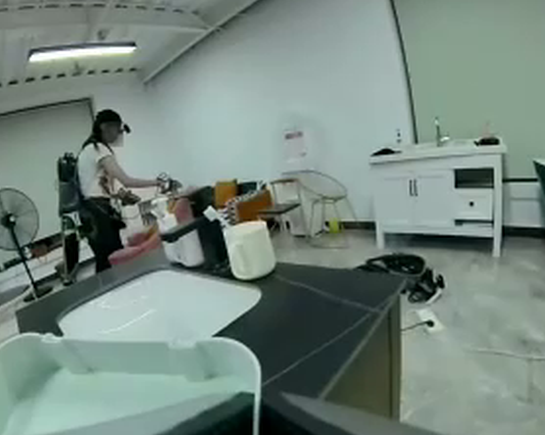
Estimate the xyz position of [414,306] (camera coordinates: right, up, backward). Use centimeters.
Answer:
(81.1, -49.3, -153.9)

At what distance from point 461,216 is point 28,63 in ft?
16.097

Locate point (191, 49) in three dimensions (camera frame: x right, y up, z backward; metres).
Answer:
(-1.137, 2.415, -3.901)

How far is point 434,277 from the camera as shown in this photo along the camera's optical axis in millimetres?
1788

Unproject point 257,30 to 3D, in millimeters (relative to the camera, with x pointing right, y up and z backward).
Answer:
(-159, 2186, -3186)

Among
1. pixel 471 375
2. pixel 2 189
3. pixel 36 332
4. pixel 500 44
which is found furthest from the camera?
pixel 2 189

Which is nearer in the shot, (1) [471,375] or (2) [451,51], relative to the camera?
(1) [471,375]

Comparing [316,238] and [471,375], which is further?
[316,238]

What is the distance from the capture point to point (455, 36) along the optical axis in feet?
6.908

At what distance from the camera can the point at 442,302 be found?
1517 millimetres

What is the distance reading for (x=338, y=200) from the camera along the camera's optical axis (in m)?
3.102

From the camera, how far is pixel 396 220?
7.595 ft

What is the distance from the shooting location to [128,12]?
8.698 ft

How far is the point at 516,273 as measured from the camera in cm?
158.9

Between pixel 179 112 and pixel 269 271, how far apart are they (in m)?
4.458

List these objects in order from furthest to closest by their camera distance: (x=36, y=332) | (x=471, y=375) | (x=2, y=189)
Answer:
1. (x=2, y=189)
2. (x=471, y=375)
3. (x=36, y=332)

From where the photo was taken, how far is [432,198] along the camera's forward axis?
209.0 cm

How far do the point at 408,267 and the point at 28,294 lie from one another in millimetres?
4062

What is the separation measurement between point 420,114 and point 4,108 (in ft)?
16.571

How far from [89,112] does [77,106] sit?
8.03 inches

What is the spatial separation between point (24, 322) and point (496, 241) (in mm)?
2558

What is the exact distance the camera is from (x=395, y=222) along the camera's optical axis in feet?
7.630

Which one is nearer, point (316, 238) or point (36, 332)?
point (36, 332)
